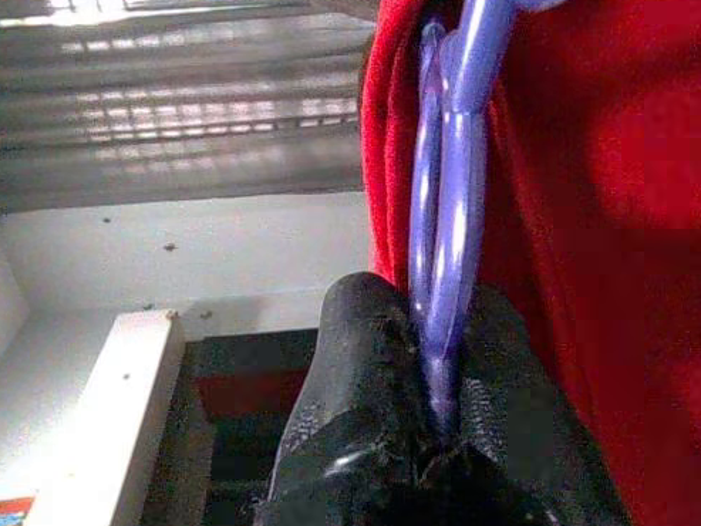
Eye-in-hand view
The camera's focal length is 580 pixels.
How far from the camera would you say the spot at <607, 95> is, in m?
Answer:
0.09 m from the camera.
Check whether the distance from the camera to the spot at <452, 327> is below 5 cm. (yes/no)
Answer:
No
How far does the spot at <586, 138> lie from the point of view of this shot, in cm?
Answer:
Depth: 10 cm.
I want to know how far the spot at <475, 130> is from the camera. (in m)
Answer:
Around 0.06 m.
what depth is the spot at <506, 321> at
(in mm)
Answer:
The spot at <506, 321> sits about 77 mm away.
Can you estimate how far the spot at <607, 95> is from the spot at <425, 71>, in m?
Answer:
0.04 m
